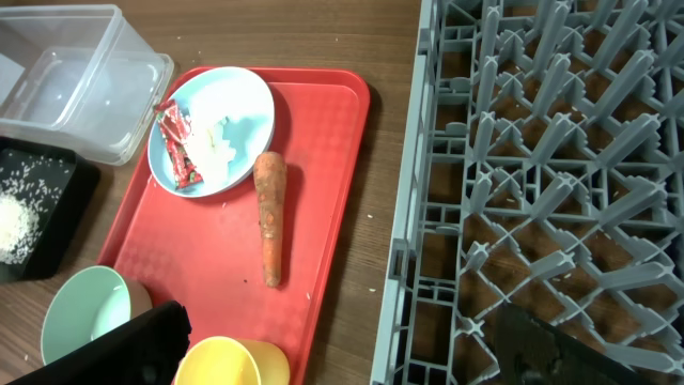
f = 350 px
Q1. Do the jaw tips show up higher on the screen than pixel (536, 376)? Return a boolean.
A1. true

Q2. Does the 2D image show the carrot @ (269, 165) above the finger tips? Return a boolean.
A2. true

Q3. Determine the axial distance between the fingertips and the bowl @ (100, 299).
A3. about 24.8 cm

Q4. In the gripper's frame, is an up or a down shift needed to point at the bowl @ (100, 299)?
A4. down

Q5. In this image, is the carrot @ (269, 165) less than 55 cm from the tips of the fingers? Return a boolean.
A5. true

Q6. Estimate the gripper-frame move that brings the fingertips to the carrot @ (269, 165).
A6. left: 7.6 cm, down: 5.8 cm and forward: 28.0 cm

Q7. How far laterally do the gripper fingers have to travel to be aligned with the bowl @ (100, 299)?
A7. left: 28.8 cm

